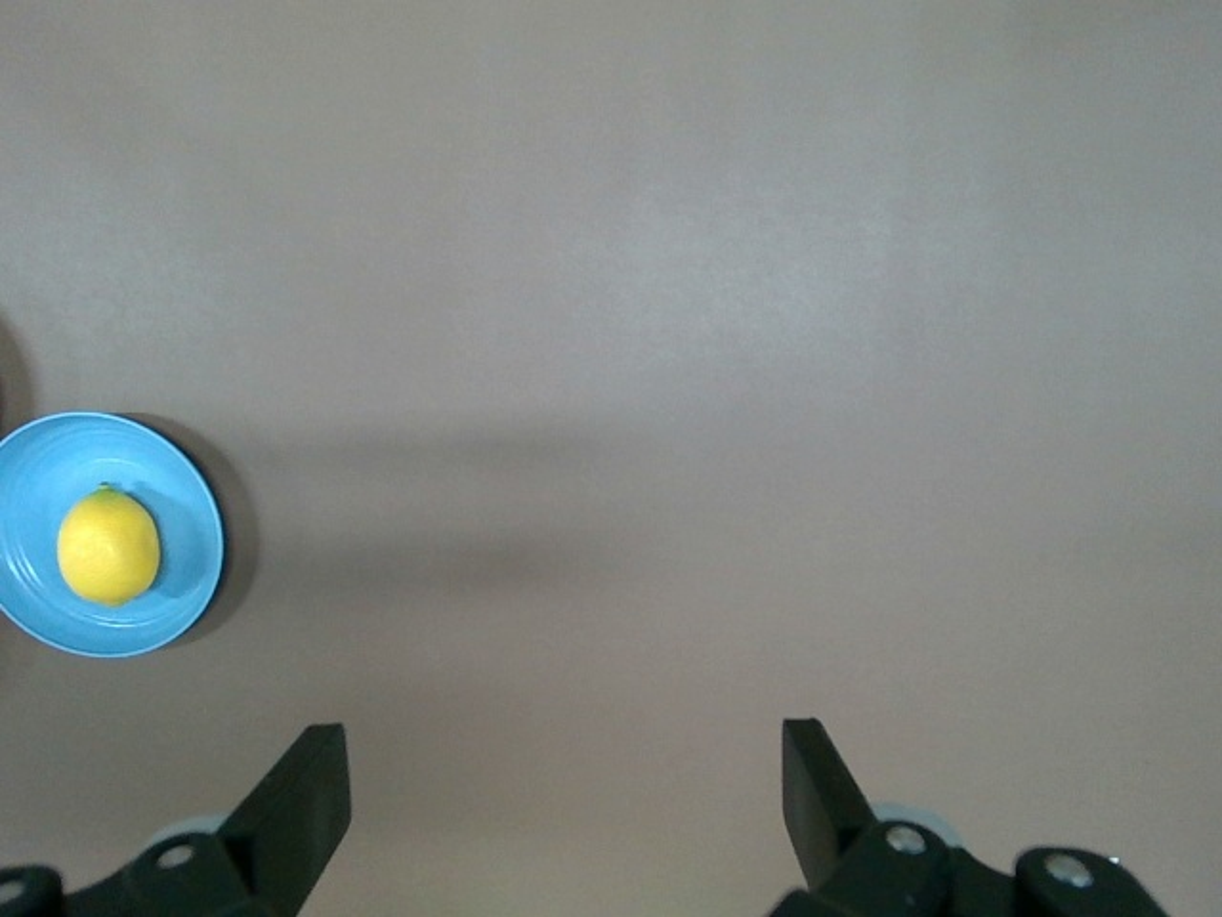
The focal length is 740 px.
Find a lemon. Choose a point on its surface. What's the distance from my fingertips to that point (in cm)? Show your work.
Where the fingertips would meet: pixel (566, 730), depth ≈ 16.4 cm
Lemon: pixel (109, 545), depth ≈ 54.0 cm
Forward = object depth - fingertip depth = 54.0 - 16.4 = 37.6 cm
Right of the fingertips ≈ -36.2 cm
Down from the fingertips ≈ 0.2 cm
Total distance = √(forward² + right² + down²) = √(37.6² + (-36.2)² + 0.2²) = 52.2 cm
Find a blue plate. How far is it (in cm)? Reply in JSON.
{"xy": [184, 574], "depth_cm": 58.8}
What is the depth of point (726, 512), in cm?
59.3
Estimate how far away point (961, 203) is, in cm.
55.6
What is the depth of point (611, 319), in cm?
57.1
